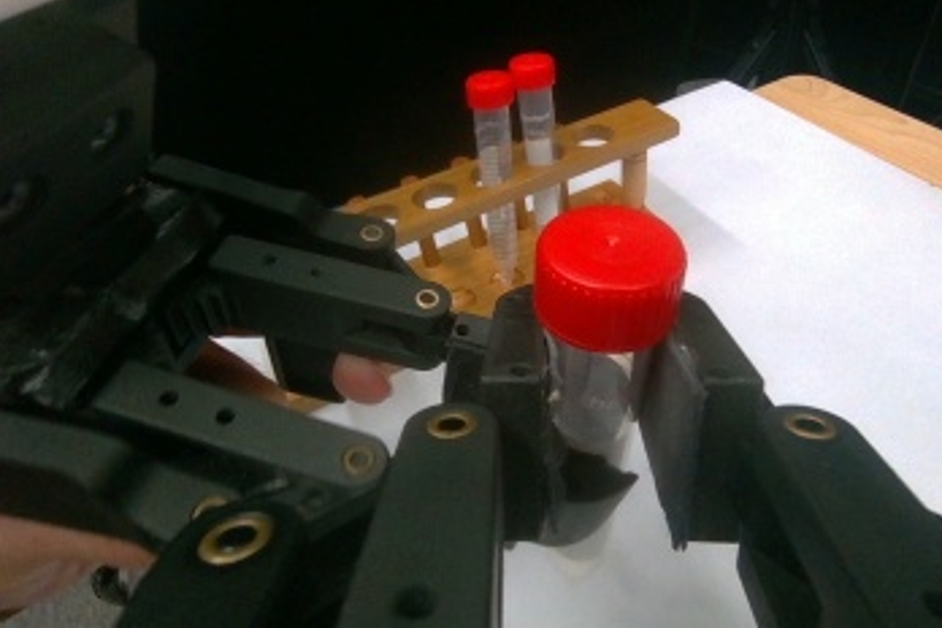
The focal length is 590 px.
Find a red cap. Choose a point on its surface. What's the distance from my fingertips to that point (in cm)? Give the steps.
Where the fingertips would meet: pixel (584, 336), depth ≈ 11.2 cm
Red cap: pixel (607, 250), depth ≈ 7.0 cm
Ahead = object depth − fingertip depth = 7.0 − 11.2 = -4.2 cm
Right of the fingertips ≈ -0.1 cm
Down from the fingertips ≈ -1.3 cm
Straight-line distance = √(ahead² + right² + down²) = √((-4.2)² + (-0.1)² + (-1.3)²) = 4.4 cm
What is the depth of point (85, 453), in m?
0.093
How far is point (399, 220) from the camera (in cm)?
27.4
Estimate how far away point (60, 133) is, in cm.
10.3
